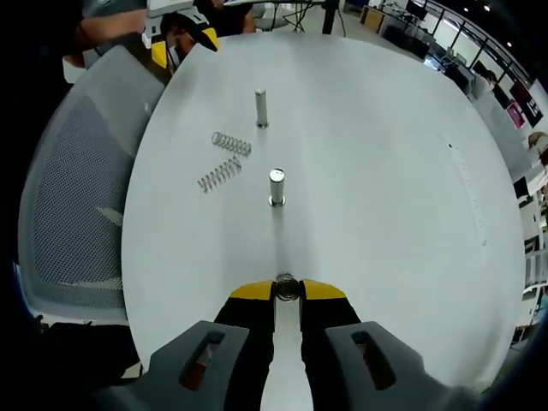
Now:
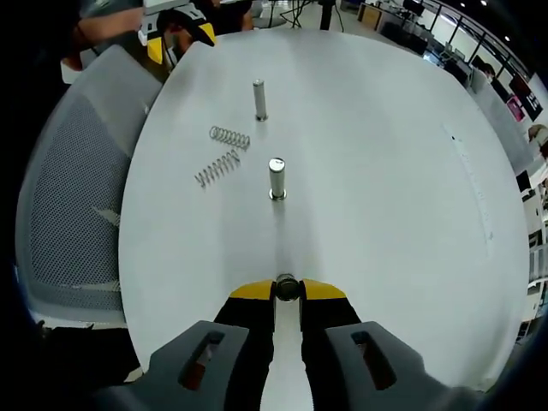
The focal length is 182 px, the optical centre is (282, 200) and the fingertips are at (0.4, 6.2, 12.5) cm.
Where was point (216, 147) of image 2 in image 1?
[218, 153]
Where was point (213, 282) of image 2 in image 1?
[214, 283]
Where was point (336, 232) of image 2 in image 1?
[332, 237]
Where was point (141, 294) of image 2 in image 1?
[143, 294]
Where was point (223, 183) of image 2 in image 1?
[225, 188]
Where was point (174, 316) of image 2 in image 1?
[174, 315]
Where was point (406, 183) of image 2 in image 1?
[401, 190]
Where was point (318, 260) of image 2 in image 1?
[316, 263]
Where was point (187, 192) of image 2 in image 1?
[189, 196]
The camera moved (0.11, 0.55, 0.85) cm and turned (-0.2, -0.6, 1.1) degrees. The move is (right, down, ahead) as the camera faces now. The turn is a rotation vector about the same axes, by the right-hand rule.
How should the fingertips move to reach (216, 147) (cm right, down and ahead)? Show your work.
Same point in image 1: (218, 153)
Lens distortion: small
Corrected for the turn = (218, 153) rotated by (0.2, 0.6, -1.1) degrees = (219, 154)
Parallax in y = 154 − 147 = 7 px, too small to triangulate
Estimated depth ≈ 19.9 cm
Right of the camera ≈ -7.9 cm
Down from the camera ≈ -6.3 cm
Offset = (right, down, depth) − fingertips = (-7.9, -6.3, 19.9) − (0.4, 6.2, 12.5) = (-8.3, -12.5, 7.4) cm
Would the fingertips close on that exact spot? no
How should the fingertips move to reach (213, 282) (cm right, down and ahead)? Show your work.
Same point in image 1: (214, 283)
Lens distortion: too large to triangulate
Estimated depth ≈ 14.7 cm
Right of the camera ≈ -6.4 cm
Down from the camera ≈ 7.5 cm
Offset = (right, down, depth) − fingertips = (-6.4, 7.5, 14.7) − (0.4, 6.2, 12.5) = (-6.8, 1.3, 2.2) cm
Would the fingertips close on that exact spot? no
